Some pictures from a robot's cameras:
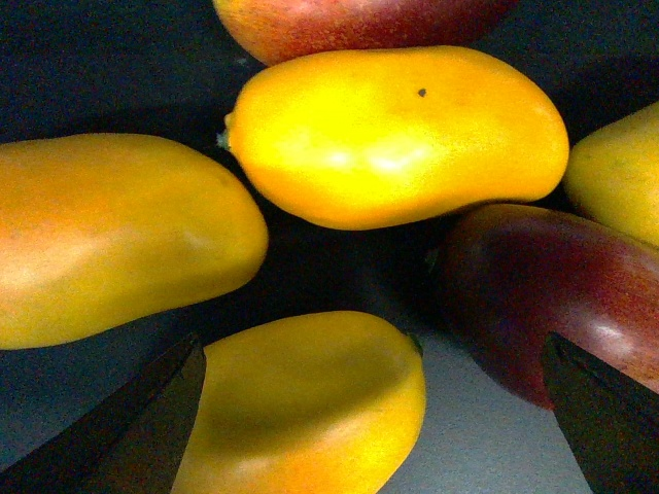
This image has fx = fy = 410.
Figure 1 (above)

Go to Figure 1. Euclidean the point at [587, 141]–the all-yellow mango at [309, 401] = 13.2 cm.
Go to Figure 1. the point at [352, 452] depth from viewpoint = 10.3 cm.
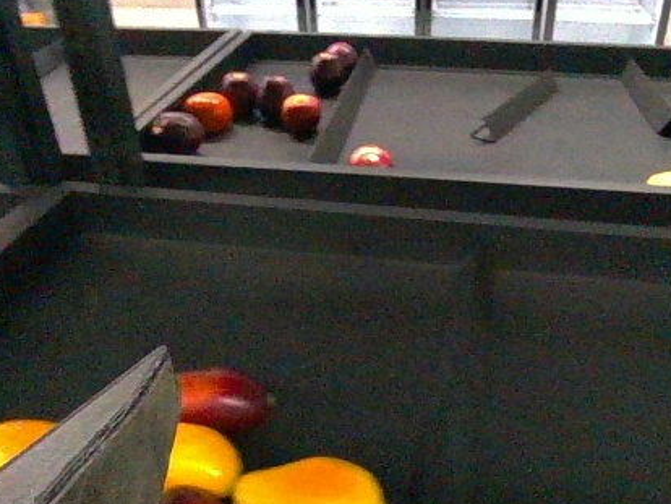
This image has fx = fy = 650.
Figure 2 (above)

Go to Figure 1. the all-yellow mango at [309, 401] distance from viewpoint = 10.7 cm.
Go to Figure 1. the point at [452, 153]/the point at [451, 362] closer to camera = The point at [452, 153].
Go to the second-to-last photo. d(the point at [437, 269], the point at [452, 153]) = 3.9 cm.
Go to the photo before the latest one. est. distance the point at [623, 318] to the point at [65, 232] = 15.0 cm.
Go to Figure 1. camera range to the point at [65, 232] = 10.8 cm.
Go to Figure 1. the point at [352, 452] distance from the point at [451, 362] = 6.7 cm.
